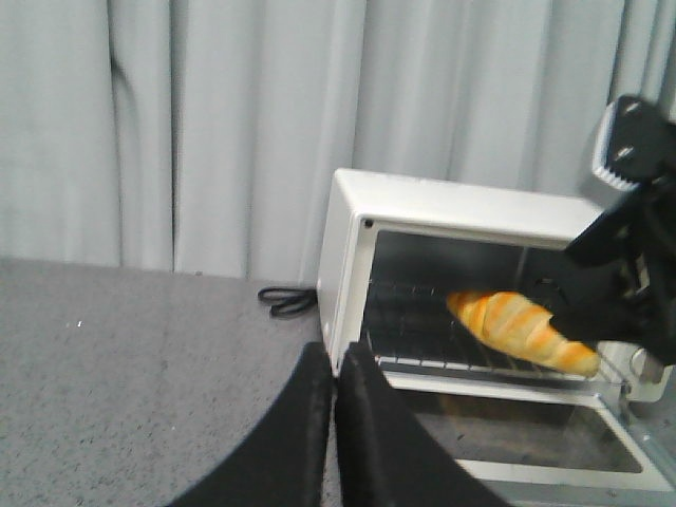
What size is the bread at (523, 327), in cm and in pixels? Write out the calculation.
Actual size ≈ 15.8 cm
Opposite edges: (447, 297), (598, 357)
Apparent size = √((598 - 447)² + (357 - 297)²) = 162 px
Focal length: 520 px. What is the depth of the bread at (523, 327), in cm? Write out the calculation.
Distance from the camera = focal length · actual size / apparent size = 520 · 15.8 / 162 = 50.7 cm
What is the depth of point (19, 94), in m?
0.668
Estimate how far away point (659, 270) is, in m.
0.266
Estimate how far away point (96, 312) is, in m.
0.619
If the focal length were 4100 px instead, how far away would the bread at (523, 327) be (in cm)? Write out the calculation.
Distance from the camera = focal length · actual size / apparent size = 4100 · 15.8 / 162 = 399.9 cm
